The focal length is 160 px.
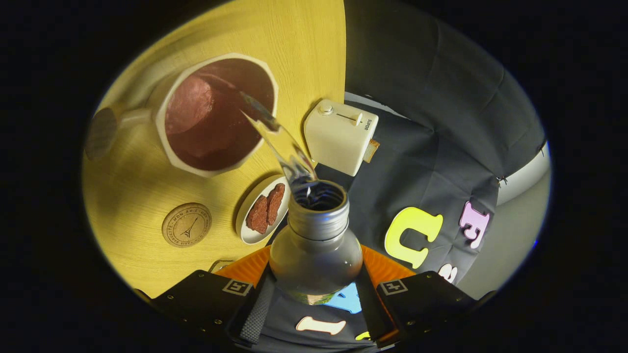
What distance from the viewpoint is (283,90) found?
9.58 inches

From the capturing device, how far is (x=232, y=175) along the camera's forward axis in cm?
24.2

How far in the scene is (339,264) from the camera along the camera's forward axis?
87 millimetres

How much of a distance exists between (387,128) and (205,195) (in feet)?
3.060

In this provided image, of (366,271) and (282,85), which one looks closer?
(366,271)

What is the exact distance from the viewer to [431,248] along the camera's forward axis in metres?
0.607

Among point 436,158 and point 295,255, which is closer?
point 295,255

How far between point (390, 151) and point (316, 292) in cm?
83.2

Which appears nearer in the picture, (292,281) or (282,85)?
(292,281)

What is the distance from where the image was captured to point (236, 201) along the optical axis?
0.903 feet

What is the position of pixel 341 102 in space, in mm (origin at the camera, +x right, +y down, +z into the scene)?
(90, -345, 529)

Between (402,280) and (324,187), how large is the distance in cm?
8.3

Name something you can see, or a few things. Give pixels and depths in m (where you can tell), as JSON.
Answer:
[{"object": "cream toaster", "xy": [340, 135], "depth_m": 0.343}, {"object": "clear bottle", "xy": [316, 245]}, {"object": "small white plate", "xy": [248, 230], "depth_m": 0.326}, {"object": "round wooden coaster", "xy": [187, 224], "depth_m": 0.164}, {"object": "yellow wooden table", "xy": [274, 39]}, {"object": "white cup", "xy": [216, 115]}]

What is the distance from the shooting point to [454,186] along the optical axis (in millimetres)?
692

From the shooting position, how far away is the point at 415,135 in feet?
2.648

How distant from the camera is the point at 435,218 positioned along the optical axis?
2.113 feet

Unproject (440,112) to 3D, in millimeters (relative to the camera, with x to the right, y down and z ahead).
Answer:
(705, -468, 630)

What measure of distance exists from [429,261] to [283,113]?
37.51 inches
